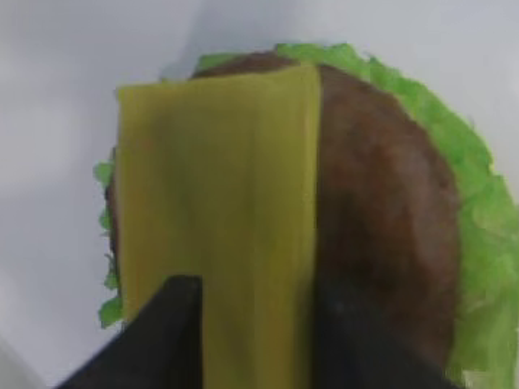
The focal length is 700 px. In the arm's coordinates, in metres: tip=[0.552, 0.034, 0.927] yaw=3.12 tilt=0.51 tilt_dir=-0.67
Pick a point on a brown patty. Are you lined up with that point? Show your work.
Brown patty: pixel (385, 220)
Spot straight below the gripper: (272, 317)
Error right in the image: about 0.013 m
Error up in the image: about 0.015 m
Image right, in the arm's axes = (cos(yaw), sin(yaw)) = (cos(3.12), sin(3.12)) = (-1.000, 0.022)
Image up, in the arm's axes = (-sin(yaw), cos(yaw)) = (-0.022, -1.000)
Move = error right * image right + error up * image up = 0.013 * (-1.000, 0.022) + 0.015 * (-0.022, -1.000) = (-0.013, -0.015) m
Target = tip + move = (0.552, 0.034) + (-0.013, -0.015) = (0.539, 0.019) m
Distance to move = sqrt((-0.013)^2 + (-0.015)^2) = 0.01985 m
Lined up (within 0.02 m)? 0.01985 < 0.02, so yes
